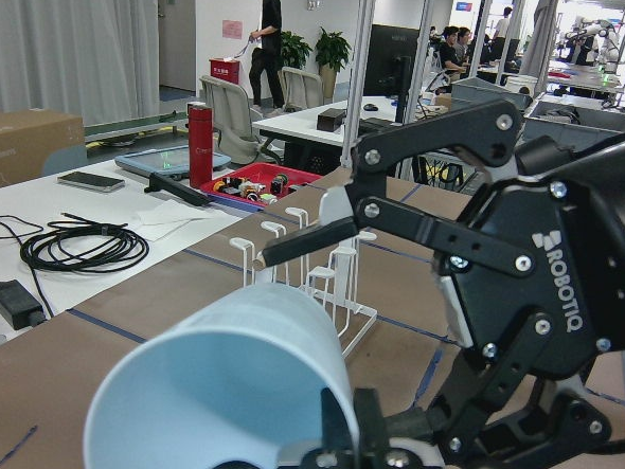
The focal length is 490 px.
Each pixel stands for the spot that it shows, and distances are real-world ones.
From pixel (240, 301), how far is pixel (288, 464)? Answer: 6.5 cm.
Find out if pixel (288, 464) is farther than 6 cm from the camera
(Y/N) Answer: Y.
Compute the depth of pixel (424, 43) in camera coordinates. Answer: 182.9 cm.
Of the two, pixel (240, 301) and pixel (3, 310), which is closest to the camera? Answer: Pixel (240, 301).
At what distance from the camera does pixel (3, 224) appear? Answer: 107.5 cm.
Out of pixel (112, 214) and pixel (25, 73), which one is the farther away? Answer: Pixel (25, 73).
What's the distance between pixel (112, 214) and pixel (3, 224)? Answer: 22.3 cm.
